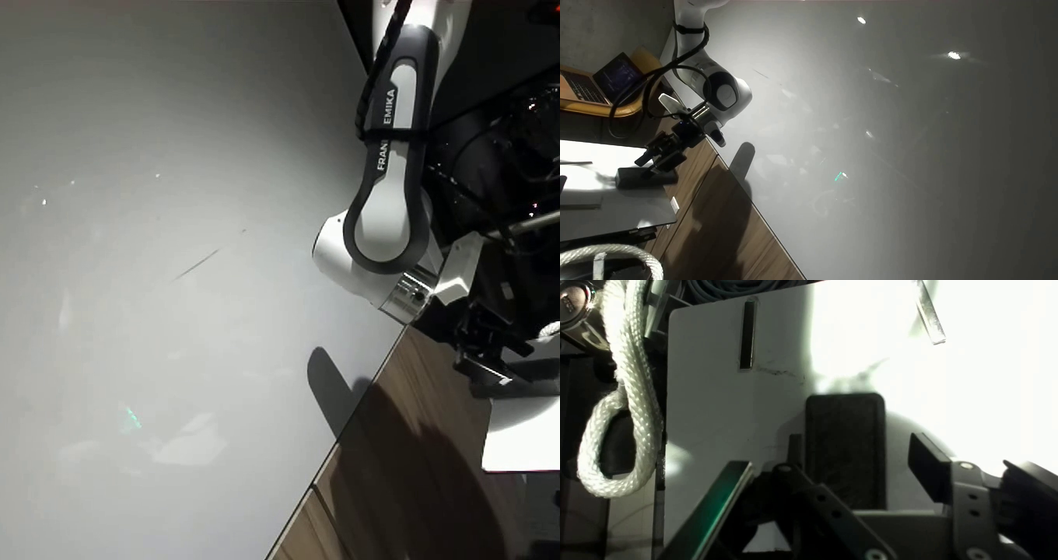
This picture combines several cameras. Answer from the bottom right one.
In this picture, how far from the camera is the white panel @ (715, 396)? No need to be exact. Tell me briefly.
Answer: It's 23 centimetres away.
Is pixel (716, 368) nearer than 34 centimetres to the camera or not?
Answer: yes
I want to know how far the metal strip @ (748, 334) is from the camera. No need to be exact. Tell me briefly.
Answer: About 23 centimetres from the camera.
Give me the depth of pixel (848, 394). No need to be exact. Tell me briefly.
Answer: The camera is 21 centimetres from pixel (848, 394).
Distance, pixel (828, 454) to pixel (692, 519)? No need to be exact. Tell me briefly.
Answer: My estimate is 11 centimetres.
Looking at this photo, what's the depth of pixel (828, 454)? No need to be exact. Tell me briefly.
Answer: I'd say 19 centimetres.
